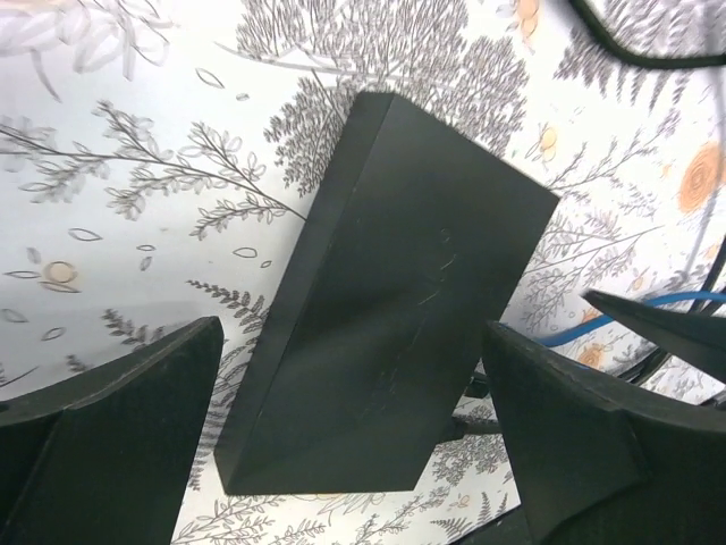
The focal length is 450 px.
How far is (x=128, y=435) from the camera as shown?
90 millimetres

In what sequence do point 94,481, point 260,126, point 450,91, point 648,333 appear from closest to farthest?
point 94,481, point 260,126, point 450,91, point 648,333

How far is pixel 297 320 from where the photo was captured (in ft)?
0.51

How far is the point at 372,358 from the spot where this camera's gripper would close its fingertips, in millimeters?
33

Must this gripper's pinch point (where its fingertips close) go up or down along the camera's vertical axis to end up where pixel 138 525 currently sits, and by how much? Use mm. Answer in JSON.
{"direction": "down", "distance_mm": 36}

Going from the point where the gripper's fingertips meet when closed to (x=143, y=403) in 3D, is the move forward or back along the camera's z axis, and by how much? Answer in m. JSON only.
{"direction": "back", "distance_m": 0.053}

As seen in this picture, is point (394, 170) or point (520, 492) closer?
point (520, 492)

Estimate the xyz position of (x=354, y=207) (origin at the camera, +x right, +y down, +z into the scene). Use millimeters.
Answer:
(0, -23, 150)

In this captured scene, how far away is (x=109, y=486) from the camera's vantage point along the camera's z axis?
0.274 ft

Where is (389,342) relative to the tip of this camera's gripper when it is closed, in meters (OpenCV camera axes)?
(0.016, 0.008, 0.029)

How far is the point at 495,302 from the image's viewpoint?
0.20 m

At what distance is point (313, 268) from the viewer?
156 millimetres

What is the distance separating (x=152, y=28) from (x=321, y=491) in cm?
18.2

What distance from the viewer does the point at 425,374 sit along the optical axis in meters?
0.20

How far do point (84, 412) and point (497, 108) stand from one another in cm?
18.8

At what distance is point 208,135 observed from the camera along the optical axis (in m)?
0.14

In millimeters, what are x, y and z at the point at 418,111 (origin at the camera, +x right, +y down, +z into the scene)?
(21, -55, 148)

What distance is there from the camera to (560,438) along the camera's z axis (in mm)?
93

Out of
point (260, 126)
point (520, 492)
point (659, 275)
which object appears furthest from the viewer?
point (659, 275)

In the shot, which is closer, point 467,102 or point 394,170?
point 394,170

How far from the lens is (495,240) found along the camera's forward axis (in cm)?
18.6

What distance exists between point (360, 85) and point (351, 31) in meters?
0.02

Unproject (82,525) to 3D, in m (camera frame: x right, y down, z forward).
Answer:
(-0.048, 0.044, 0.077)

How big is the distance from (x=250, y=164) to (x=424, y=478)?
0.21m

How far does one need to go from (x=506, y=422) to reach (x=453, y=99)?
127 mm

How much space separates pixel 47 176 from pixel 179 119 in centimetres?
4.1

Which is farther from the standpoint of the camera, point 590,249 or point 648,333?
point 590,249
